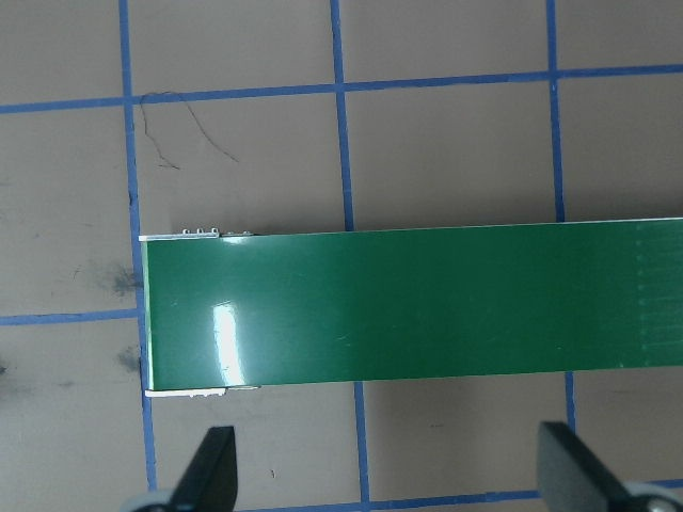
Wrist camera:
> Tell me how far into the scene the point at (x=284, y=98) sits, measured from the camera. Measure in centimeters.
Estimated at 56.2 centimeters.
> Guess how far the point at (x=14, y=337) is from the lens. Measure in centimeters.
56.0 centimeters.
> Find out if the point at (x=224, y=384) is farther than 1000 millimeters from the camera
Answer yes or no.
no
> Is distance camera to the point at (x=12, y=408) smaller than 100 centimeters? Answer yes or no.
yes
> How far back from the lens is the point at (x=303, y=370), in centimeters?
Approximately 48.9 centimeters.
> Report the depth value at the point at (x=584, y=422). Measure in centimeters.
Estimated at 56.4 centimeters.
